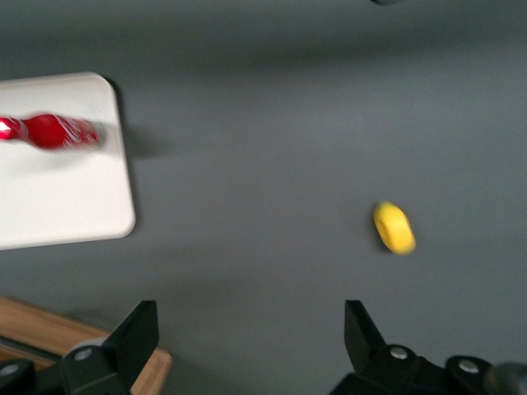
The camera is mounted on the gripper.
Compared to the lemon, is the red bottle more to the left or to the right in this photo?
left

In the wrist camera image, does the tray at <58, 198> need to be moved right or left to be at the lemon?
right

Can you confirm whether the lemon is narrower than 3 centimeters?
no

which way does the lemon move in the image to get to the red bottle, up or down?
up

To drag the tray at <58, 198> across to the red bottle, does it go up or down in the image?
up

